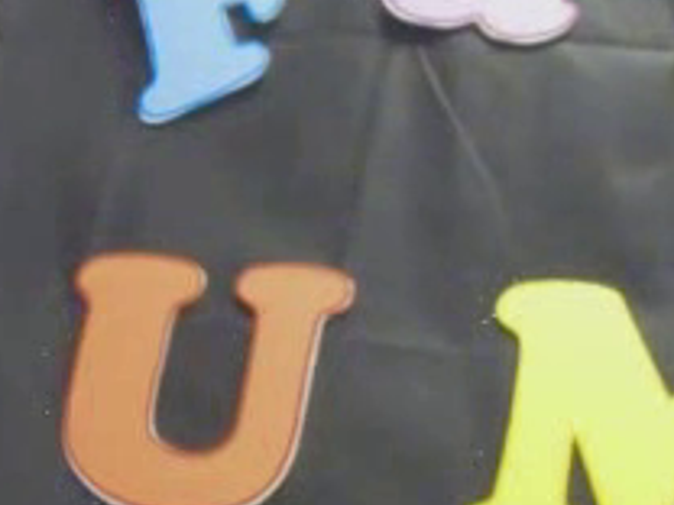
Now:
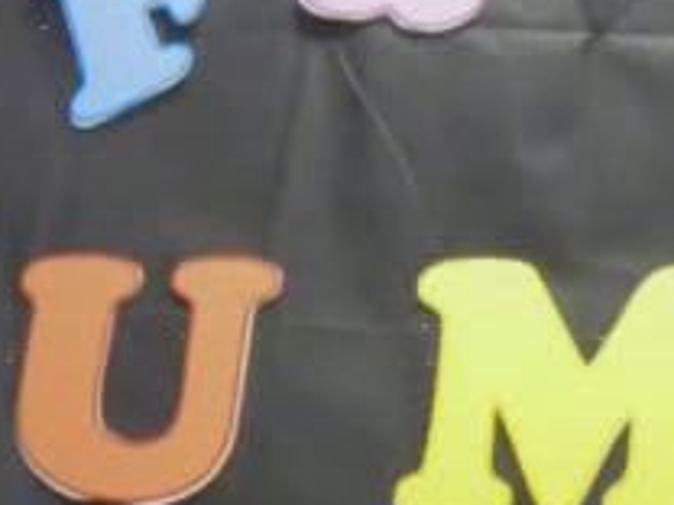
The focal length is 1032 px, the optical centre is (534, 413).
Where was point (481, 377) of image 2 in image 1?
[559, 404]
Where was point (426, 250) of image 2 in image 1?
[506, 270]
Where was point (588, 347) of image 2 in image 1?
[672, 379]
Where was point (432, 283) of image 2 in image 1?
[512, 304]
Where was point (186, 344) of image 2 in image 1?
[249, 354]
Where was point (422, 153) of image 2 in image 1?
[507, 169]
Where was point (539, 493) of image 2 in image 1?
out of view
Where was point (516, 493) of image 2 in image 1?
out of view
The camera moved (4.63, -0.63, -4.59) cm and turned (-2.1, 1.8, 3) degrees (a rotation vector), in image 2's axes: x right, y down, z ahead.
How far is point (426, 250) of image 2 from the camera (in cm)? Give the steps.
Same point in image 1: (506, 270)
Lens distortion: too large to triangulate
Estimated depth ≈ 107.7 cm
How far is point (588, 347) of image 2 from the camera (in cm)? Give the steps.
Same point in image 1: (672, 379)
Lens distortion: too large to triangulate
Estimated depth ≈ 103.5 cm
